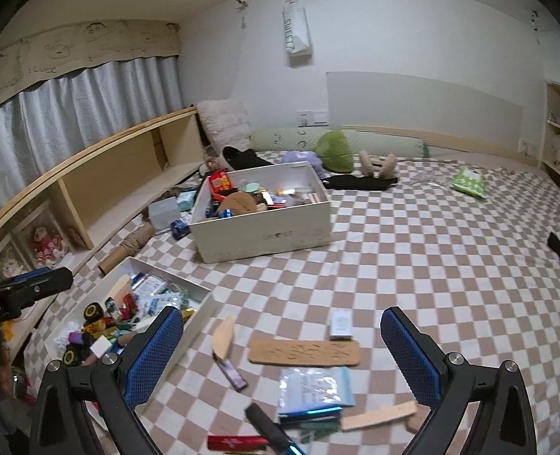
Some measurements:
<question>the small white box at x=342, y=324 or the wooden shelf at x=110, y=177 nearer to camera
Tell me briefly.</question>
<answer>Looks like the small white box.</answer>
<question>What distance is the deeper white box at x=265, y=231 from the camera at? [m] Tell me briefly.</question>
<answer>Around 0.497 m.</answer>
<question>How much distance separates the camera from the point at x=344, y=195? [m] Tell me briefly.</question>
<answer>0.716 m from the camera.</answer>
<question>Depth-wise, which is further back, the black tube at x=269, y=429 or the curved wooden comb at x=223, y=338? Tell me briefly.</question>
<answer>Farther: the curved wooden comb</answer>
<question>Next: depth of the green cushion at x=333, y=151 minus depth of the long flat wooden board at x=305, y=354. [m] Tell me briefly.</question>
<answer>About 0.515 m further away.</answer>
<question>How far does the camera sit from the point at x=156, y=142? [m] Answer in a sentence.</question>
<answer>I'd estimate 1.049 m.</answer>
